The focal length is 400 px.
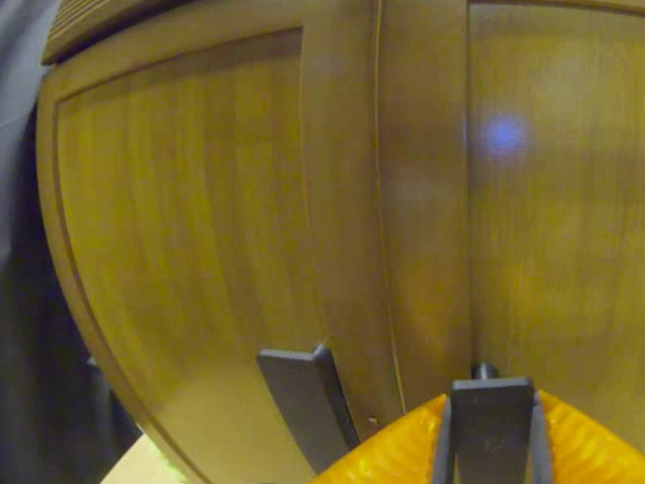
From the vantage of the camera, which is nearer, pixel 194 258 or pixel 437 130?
pixel 437 130

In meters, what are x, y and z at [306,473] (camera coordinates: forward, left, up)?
(0.234, 0.030, -0.176)

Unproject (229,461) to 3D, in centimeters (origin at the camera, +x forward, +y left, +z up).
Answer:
(26.3, 9.3, -18.5)

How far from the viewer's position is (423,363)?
0.156 meters

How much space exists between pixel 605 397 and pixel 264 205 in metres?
0.185

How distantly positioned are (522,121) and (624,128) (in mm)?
38

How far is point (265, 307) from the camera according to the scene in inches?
7.13

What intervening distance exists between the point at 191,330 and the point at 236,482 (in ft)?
0.608

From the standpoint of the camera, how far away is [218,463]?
0.273 meters

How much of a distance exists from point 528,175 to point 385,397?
0.128 meters

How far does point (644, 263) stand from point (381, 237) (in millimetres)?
103

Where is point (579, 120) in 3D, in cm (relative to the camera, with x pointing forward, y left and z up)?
(10.6, -8.2, 4.8)

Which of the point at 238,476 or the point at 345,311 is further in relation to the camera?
the point at 238,476

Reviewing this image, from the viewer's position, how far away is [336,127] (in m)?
0.137

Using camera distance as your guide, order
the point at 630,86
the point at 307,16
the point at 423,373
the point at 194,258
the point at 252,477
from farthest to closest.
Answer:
the point at 252,477 → the point at 194,258 → the point at 423,373 → the point at 307,16 → the point at 630,86

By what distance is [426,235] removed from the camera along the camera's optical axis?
0.445 feet

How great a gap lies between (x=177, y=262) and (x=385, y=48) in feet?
0.476

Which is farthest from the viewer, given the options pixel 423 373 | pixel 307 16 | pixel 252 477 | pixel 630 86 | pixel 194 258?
pixel 252 477

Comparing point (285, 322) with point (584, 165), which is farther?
point (285, 322)

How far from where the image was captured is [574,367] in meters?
0.138

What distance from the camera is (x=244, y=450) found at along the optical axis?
0.245m

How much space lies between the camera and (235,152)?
0.523 feet

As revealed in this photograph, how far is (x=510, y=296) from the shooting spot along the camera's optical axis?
0.137 metres
